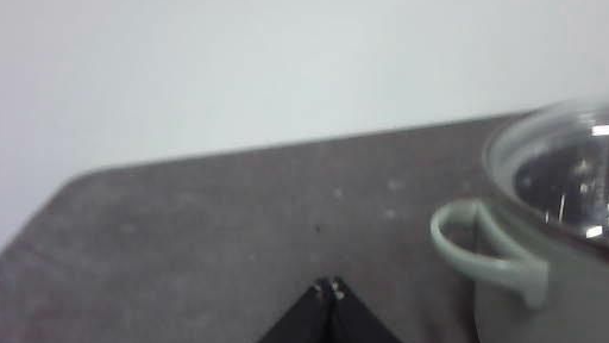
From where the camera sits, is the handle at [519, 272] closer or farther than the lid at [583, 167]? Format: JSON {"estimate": "closer"}
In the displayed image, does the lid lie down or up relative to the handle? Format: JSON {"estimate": "up"}
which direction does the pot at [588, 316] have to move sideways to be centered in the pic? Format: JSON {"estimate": "left"}
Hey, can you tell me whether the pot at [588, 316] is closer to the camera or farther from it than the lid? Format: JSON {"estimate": "closer"}
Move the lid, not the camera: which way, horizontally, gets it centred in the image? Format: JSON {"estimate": "left"}
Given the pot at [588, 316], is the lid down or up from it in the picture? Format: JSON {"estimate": "up"}
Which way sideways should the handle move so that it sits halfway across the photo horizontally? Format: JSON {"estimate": "left"}
